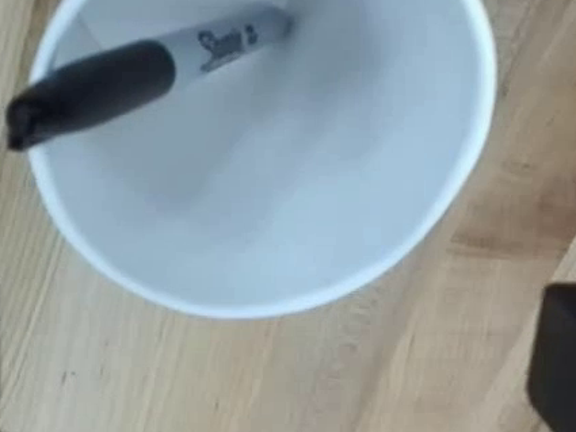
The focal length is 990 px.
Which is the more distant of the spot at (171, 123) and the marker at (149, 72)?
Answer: spot at (171, 123)
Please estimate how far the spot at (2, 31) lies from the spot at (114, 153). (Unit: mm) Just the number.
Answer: 76
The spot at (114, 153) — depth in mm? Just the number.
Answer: 226
